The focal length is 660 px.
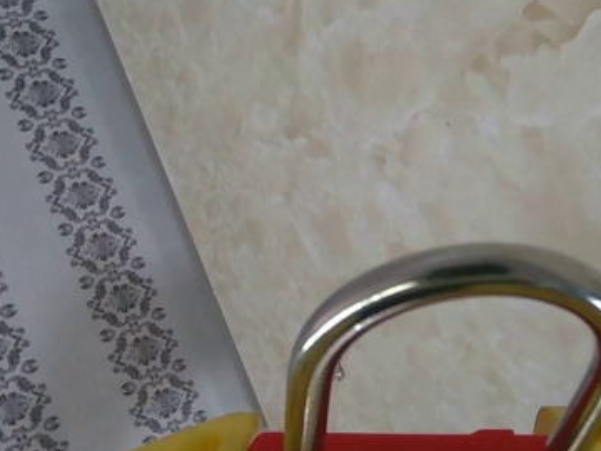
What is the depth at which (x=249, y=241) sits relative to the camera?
54.9 centimetres

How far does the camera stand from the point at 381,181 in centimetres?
35.3

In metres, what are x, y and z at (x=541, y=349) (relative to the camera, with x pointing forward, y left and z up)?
(0.288, -0.109, -0.056)

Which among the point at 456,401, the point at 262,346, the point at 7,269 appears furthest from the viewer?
the point at 7,269

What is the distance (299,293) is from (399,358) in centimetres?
11.8

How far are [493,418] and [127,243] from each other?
50.2cm

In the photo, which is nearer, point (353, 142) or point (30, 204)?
point (353, 142)

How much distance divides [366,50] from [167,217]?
0.480m

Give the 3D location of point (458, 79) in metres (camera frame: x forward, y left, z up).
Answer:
(0.277, -0.068, 0.063)

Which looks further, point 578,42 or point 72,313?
point 72,313

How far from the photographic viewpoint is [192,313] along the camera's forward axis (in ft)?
2.465

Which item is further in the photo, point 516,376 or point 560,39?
point 516,376

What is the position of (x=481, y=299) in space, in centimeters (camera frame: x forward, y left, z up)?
(31.4, -8.8, -3.6)

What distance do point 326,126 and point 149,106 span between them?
0.324 m

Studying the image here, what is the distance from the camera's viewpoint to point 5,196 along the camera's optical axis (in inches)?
27.70

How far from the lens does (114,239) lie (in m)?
0.736

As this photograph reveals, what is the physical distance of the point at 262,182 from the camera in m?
0.488

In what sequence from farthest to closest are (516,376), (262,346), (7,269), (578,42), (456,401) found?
(7,269) > (262,346) > (456,401) > (516,376) > (578,42)

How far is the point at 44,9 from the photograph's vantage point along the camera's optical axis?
0.757m

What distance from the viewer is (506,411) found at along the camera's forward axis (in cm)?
32.5

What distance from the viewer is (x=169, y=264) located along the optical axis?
75.3 cm

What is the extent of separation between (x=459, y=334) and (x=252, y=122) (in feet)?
0.711

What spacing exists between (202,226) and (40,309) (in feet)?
0.644
